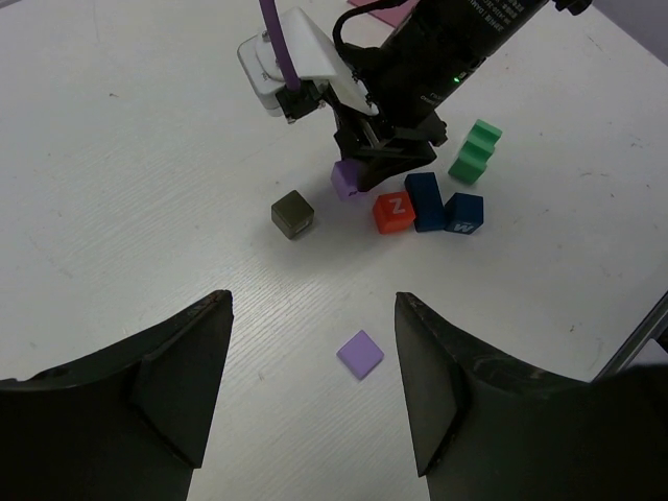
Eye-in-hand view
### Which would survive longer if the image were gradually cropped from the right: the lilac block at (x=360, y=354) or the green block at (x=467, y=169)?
the lilac block

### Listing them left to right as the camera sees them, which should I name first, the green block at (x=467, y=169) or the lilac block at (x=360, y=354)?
the lilac block

